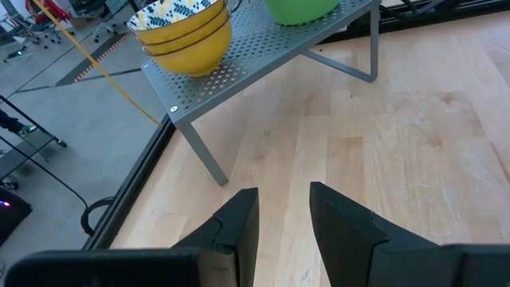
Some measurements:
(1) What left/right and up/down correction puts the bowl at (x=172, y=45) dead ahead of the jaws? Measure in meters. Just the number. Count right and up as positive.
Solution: -0.102, 0.063
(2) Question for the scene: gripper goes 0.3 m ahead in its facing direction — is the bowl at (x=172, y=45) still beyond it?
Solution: No
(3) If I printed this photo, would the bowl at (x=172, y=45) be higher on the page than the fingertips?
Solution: Yes
